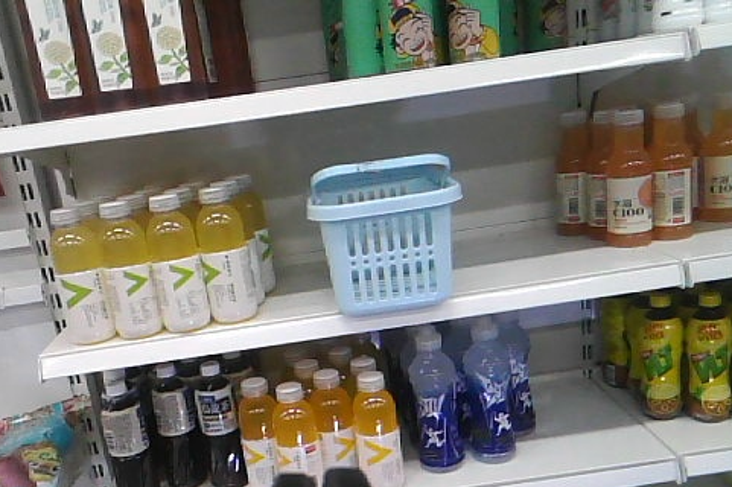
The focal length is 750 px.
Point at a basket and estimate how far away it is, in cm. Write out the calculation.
Position in the image: (381, 212)
Edges: (325, 243), (449, 227)
Size in the image = sqrt((449 - 325)^2 + (243 - 227)^2) = 125 px
True size ≈ 15.8 cm
Depth = focal length * true size / size in the image = 750 * 15.8 / 125 = 94.8 cm
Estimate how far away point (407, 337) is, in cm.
117.3
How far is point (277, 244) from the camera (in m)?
1.338
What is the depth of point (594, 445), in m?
1.185
